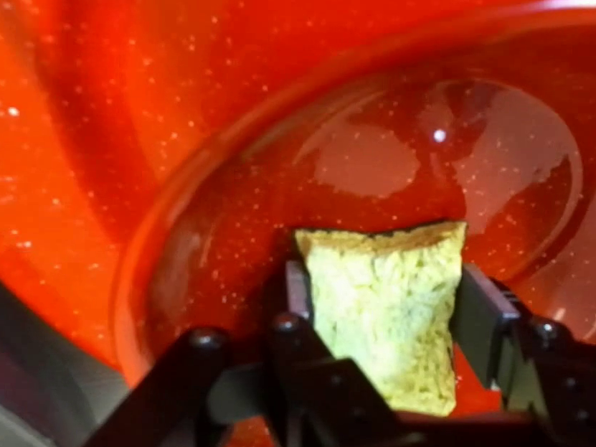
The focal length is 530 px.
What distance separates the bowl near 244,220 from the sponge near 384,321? About 2.0 inches
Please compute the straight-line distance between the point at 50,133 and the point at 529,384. About 4.9 inches
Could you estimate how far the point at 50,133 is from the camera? About 5.2 inches
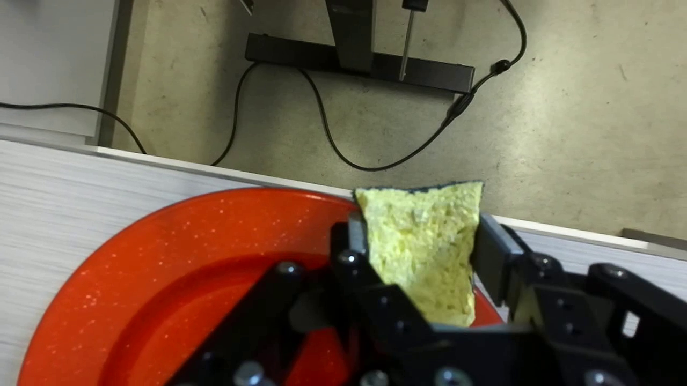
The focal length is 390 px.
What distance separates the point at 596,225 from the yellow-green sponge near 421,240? About 45.2 inches
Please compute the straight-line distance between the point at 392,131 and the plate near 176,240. About 38.2 inches
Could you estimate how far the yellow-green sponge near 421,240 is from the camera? About 6.1 inches
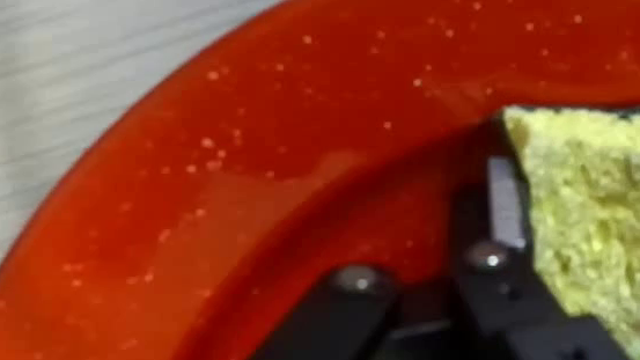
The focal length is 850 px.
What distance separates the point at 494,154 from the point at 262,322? About 2.2 inches
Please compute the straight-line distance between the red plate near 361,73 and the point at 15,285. About 2.7 inches
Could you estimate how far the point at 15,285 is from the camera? About 6.3 inches
